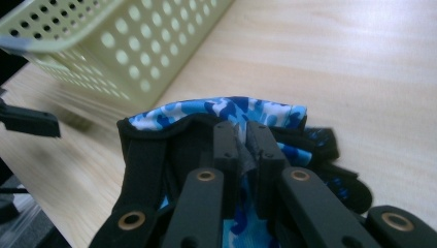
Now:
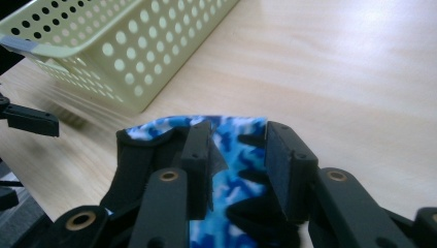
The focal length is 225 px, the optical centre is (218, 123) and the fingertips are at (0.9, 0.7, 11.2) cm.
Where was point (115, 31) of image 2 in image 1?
[115, 18]
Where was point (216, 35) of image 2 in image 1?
[226, 20]
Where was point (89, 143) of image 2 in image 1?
[95, 145]
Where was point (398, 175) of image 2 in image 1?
out of view
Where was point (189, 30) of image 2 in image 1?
[196, 16]
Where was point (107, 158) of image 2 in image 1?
[116, 161]
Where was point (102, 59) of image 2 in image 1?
[102, 51]
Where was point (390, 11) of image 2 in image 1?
out of view
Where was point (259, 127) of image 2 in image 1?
[296, 119]
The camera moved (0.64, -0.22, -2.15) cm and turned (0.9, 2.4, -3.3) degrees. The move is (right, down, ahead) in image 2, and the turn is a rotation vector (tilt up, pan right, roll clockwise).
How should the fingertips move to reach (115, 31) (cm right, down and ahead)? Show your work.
Match in image 1: (115, 18)
Lens distortion: small
With the camera's turn undone = (115, 18) rotated by (-0.9, -2.4, 3.3) degrees = (110, 14)
Shift in y = 14 - 31 = -17 px
Pixels from centre = 14 - 123 = -109 px
Depth = (focal length * move down - pixels from centre * move ahead) / shift = (225 * (-0.22) - (-109) * (-2.15)) / (-17) = (-49.5 - 234.35) / (-17) = -283.85 / (-17) = 16.7 cm
Right of the camera = (x - centre x) * depth / focal length = (115 - 218) * 16.7 / 225 = -7.6 cm
Down from the camera = (y - centre y) * depth / focal length = (31 - 123) * 16.7 / 225 = -6.8 cm
From the fingertips = (right, down, depth) - fingertips = (-7.6, -6.8, 16.7) - (0.9, 0.7, 11.2) = (-8.5, -7.5, 5.5) cm
If I closed now, would that point be between the fingertips? no
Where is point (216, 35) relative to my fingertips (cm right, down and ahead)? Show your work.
Match in image 1: (226, 20)
Lens distortion: small
With the camera's turn undone = (226, 20) rotated by (-0.9, -2.4, 3.3) degrees = (222, 25)
Shift in y = 25 - 35 = -10 px
Pixels from centre = 25 - 123 = -98 px
Depth = (focal length * move down - pixels from centre * move ahead) / shift = (225 * (-0.22) - (-98) * (-2.15)) / (-10) = (-49.5 - 210.7) / (-10) = -260.2 / (-10) = 26.0 cm
Right of the camera = (x - centre x) * depth / focal length = (216 - 218) * 26.0 / 225 = -0.2 cm
Down from the camera = (y - centre y) * depth / focal length = (35 - 123) * 26.0 / 225 = -10.2 cm
From the fingertips = (right, down, depth) - fingertips = (-0.2, -10.2, 26.0) - (0.9, 0.7, 11.2) = (-1.1, -10.9, 14.8) cm
If I closed now, would that point be between the fingertips? no
